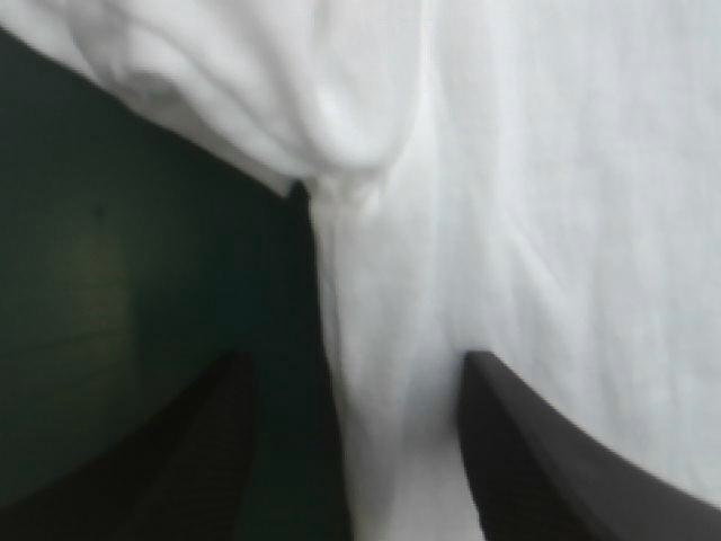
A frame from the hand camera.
how about point (39, 260), is it farther than 0.048 m from the camera
Format: JSON
Answer:
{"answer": true}
Tell me how far into the scene point (504, 131) sits, measured from the camera. Answer in m. Format: JSON
Answer:
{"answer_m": 0.110}
Which of these is closer to the viewer: point (567, 281) or point (506, 486)? Format: JSON
Answer:
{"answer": "point (506, 486)"}
